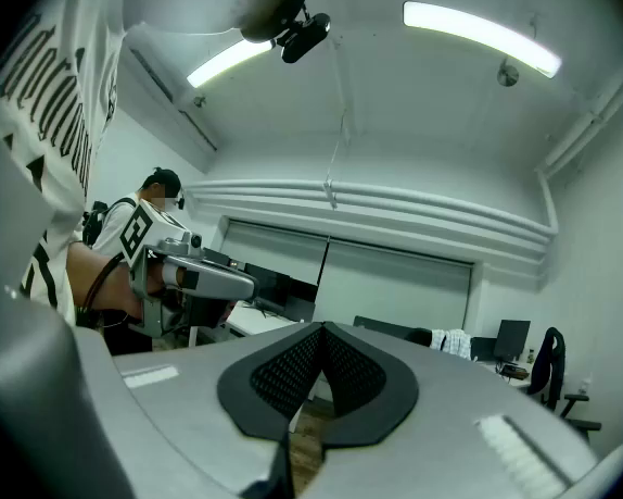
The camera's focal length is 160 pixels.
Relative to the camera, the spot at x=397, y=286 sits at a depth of 5.4ft.
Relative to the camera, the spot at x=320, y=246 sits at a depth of 6.7ft.
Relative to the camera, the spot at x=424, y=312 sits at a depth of 4.9ft.
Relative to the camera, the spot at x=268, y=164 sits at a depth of 7.5ft.
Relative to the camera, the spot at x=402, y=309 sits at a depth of 5.2ft.
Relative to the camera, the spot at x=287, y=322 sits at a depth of 5.2ft.
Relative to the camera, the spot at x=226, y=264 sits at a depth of 6.5ft.
